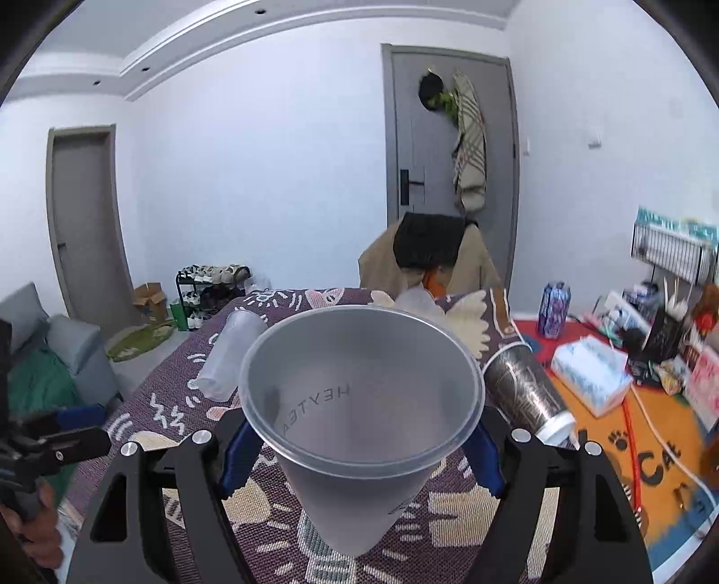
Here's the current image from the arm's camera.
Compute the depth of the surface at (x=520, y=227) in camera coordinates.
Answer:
1.55 m
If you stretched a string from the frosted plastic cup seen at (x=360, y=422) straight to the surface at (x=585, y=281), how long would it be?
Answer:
1.23 m
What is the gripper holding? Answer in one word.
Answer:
Cup
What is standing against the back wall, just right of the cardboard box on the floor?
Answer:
It is a small black rack with shoes on it.
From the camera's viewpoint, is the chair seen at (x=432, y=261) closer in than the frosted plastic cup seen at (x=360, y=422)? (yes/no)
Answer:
no
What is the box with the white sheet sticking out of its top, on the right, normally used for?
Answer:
Dispensing tissues
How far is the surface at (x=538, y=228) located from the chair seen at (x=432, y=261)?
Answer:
0.85 m
